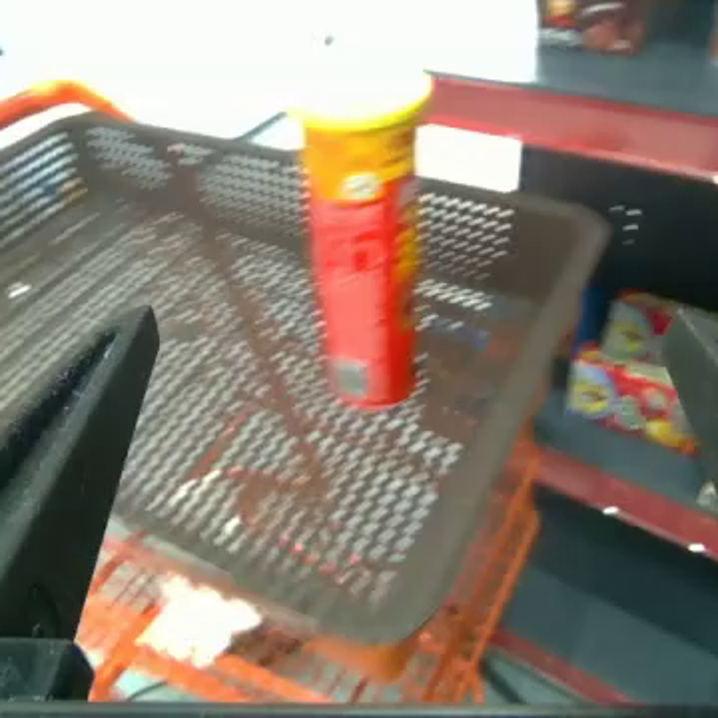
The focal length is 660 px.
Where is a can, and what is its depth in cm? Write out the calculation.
Position in the image: (367, 238)
Opposite edges: (310, 236), (416, 242)
Size in the image = sqrt((416 - 310)^2 + (242 - 236)^2) = 106 px
Physical size: about 5.6 cm
Depth = focal length * physical size / size in the image = 660 * 5.6 / 106 = 34.9 cm
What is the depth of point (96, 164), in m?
0.625
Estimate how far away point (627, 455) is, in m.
0.733
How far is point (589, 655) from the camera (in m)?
0.908
